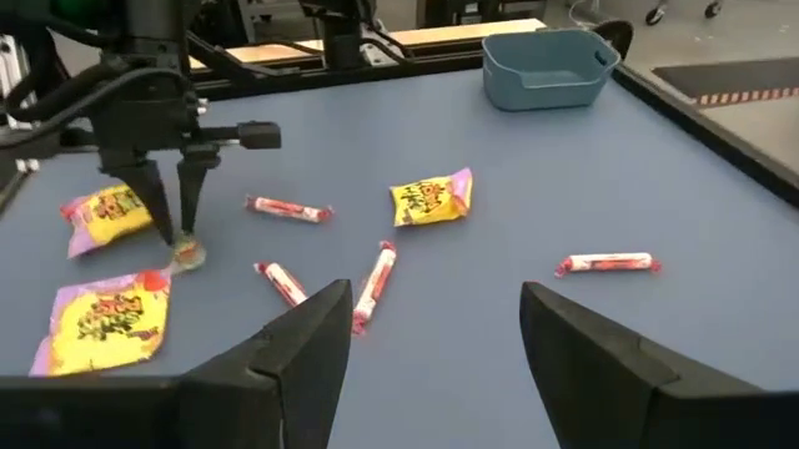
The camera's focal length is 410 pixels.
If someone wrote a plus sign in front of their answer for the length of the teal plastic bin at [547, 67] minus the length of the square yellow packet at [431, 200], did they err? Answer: no
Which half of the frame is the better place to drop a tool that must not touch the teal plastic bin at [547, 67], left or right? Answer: left
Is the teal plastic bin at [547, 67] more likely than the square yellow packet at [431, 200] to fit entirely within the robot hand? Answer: no
